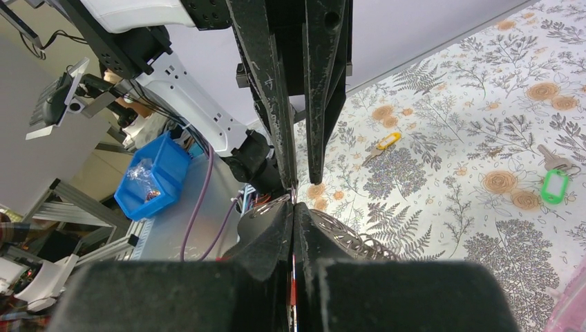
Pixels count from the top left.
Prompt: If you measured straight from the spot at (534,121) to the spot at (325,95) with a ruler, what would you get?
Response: 448 millimeters

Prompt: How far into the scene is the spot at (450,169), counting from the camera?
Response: 463 millimeters

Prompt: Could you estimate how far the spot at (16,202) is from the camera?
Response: 1772 millimeters

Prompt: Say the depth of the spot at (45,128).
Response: 698 millimeters

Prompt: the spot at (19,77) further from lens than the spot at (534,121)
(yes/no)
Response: yes

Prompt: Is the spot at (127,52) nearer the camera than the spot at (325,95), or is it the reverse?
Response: the spot at (325,95)

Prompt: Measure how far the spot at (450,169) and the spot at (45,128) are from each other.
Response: 870 millimeters

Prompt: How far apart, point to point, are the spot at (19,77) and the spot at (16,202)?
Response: 813 millimeters

